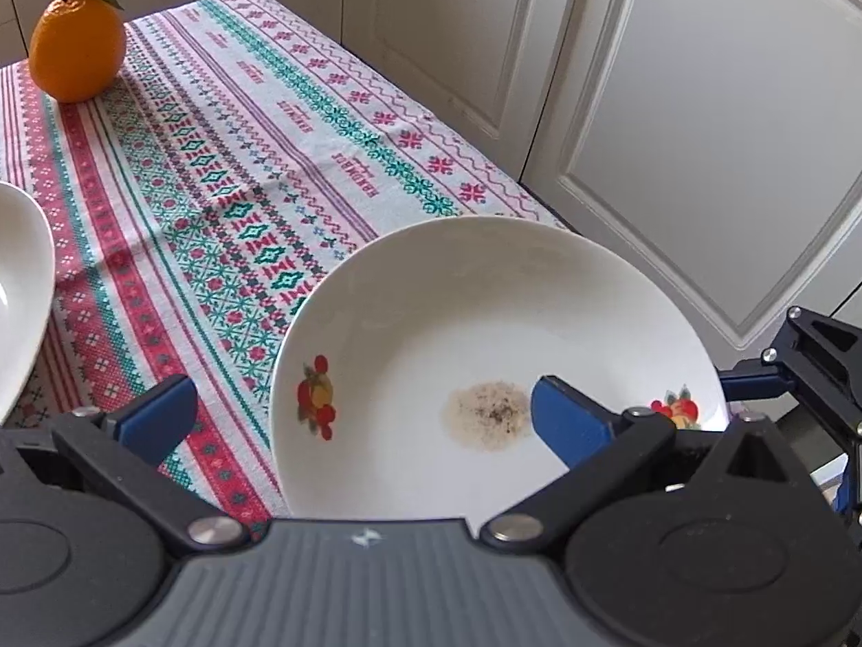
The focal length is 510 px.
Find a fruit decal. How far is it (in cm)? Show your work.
Location: (315, 390)
Opposite edges: (314, 361), (318, 430)
Size in pixels = √((318 − 314)² + (430 − 361)²) = 69 px
Real size ≈ 2.6 cm
Depth = focal length × real size / size in pixels = 510 × 2.6 / 69 = 19.2 cm
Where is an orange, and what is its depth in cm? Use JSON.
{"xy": [79, 39], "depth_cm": 29.6}
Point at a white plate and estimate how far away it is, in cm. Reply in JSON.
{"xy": [441, 309], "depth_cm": 22.2}
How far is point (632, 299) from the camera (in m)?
0.213
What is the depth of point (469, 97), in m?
0.977
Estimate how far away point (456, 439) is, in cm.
19.0
